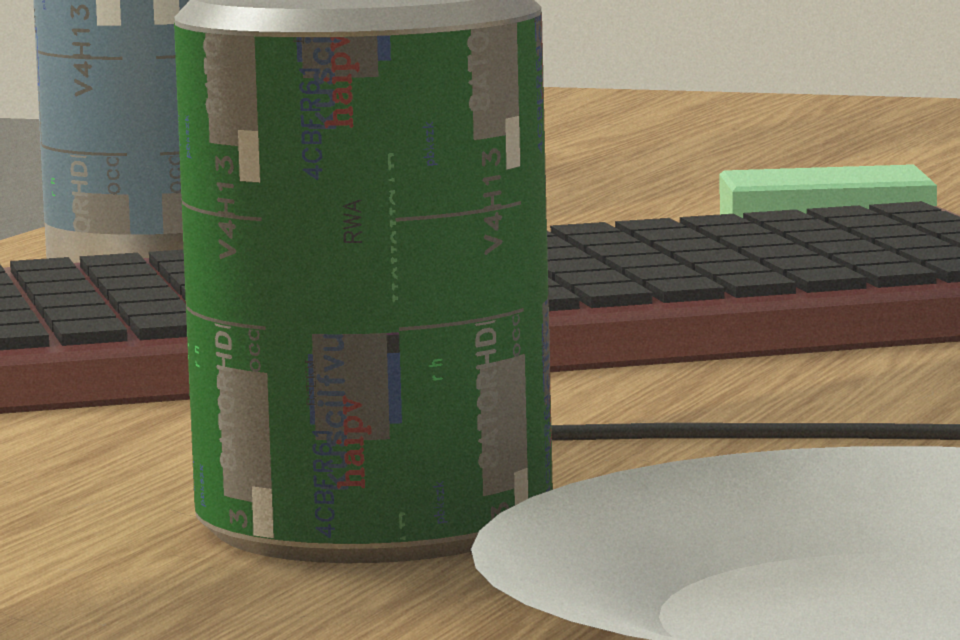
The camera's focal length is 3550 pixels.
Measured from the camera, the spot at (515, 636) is 64.8 cm away.
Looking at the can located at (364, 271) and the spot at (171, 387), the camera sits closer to the can located at (364, 271).
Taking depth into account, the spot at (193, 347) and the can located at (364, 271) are 4.8 cm apart.
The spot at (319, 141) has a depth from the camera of 68.3 cm.
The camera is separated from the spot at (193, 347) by 71.5 cm.
